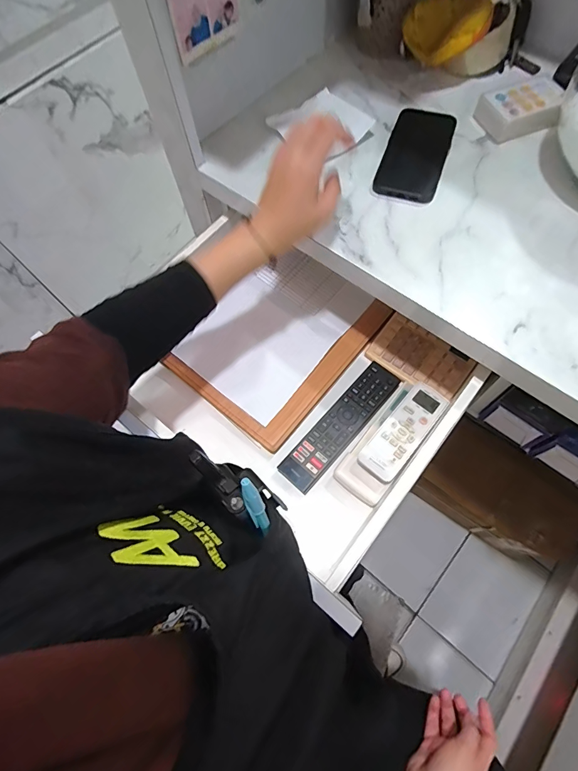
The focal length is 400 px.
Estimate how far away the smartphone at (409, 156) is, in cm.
48.9
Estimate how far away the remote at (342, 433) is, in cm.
51.2
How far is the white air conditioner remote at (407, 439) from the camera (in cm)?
47.6
